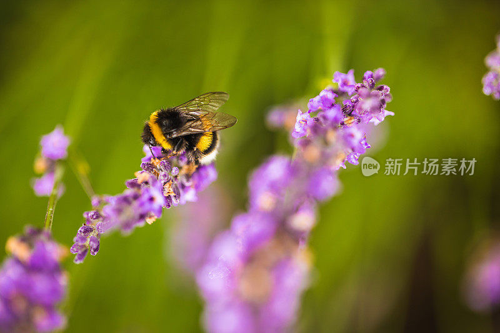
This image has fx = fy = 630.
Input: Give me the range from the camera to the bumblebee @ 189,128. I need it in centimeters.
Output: roughly 12.2 centimetres
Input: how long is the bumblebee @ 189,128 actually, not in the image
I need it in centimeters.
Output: roughly 1.9 centimetres
